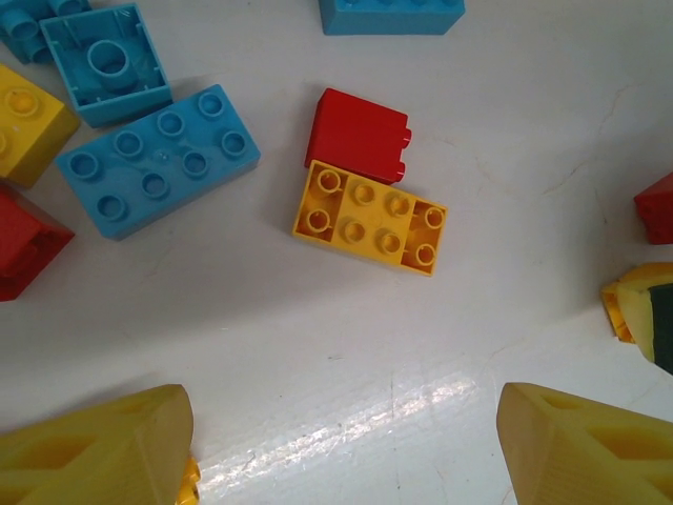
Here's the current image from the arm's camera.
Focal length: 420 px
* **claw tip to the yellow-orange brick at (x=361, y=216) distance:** 0.091 metres
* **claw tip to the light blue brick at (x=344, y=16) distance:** 0.158 metres
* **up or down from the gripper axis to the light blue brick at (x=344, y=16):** up
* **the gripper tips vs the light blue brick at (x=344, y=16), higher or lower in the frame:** lower
